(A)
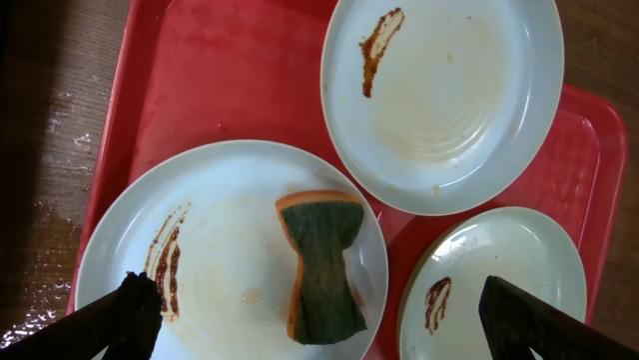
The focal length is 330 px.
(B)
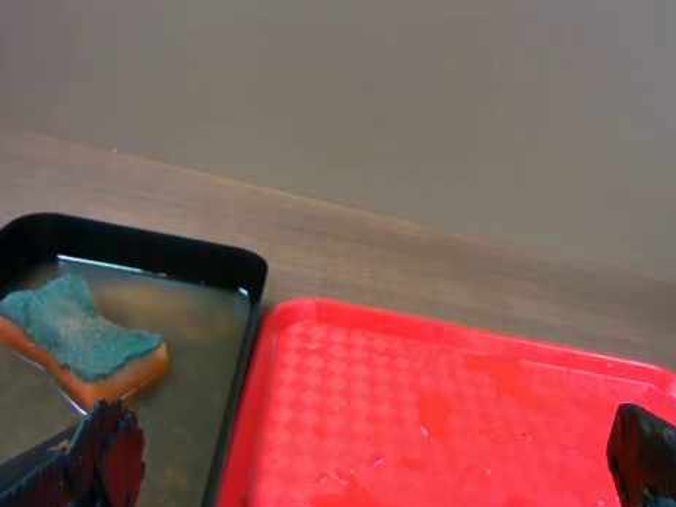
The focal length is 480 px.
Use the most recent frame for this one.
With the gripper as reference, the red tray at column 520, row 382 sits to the right.
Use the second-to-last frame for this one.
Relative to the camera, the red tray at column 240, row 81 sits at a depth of 20.5 cm.
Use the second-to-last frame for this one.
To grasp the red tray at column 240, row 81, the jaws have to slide left.
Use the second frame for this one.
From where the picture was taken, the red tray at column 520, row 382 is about 39.4 cm away.
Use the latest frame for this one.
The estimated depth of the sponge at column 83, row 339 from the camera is 27.2 cm.
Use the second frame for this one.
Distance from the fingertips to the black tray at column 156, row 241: 32.7 cm.
